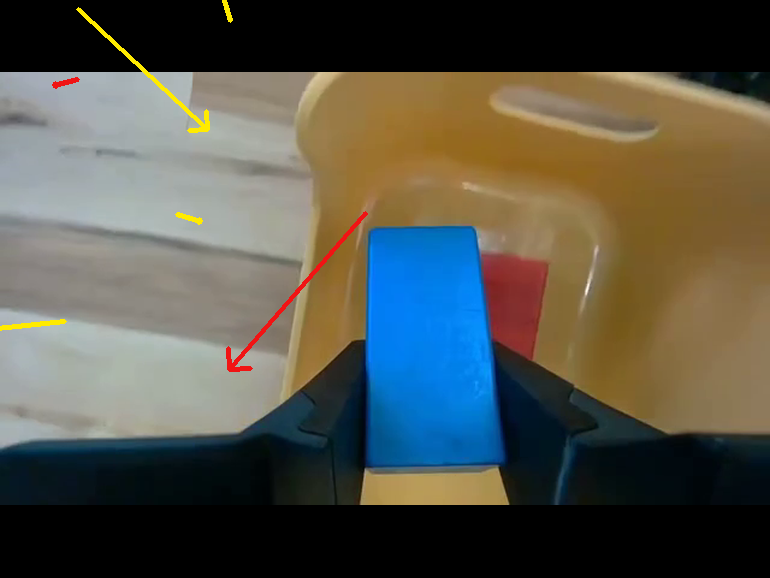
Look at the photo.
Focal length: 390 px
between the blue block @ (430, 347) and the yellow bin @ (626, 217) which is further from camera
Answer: the yellow bin
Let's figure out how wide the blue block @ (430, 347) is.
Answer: 2.9 centimetres
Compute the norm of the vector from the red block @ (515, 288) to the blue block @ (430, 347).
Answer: 8.3 centimetres
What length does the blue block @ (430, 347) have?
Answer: 5.9 centimetres
